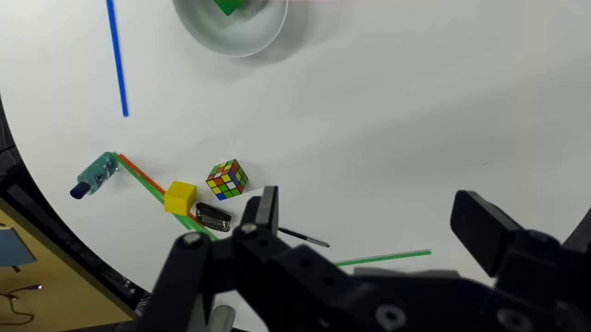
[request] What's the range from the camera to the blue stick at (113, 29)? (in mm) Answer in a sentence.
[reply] The range from the camera to the blue stick at (113, 29) is 521 millimetres.
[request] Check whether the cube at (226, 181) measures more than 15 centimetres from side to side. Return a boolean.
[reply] False
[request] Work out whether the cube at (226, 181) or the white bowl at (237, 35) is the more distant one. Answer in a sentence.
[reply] Of the pair the cube at (226, 181) and the white bowl at (237, 35), the one farther out is the cube.
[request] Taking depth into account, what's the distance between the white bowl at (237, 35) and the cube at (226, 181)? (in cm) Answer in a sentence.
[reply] From the white bowl at (237, 35) to the cube at (226, 181) it is 26.9 centimetres.
